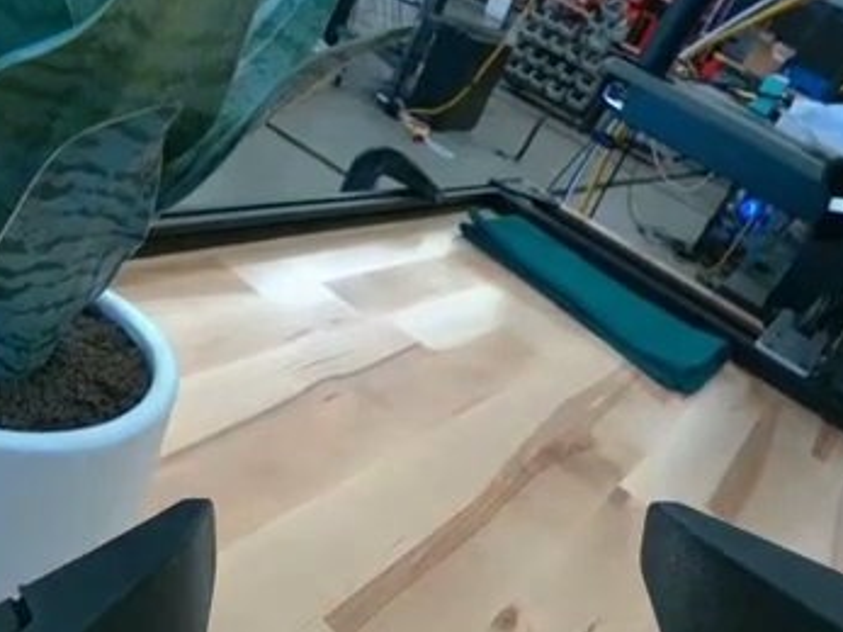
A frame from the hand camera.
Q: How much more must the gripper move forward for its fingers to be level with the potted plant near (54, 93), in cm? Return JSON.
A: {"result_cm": 7.9}
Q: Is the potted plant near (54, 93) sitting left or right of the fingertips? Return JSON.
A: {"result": "left"}
